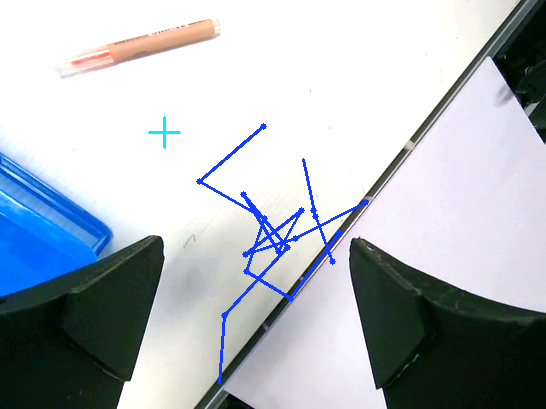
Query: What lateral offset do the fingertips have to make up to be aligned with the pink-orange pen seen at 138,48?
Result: Left by 9 centimeters.
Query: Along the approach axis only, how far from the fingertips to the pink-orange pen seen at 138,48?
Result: 15 centimeters.
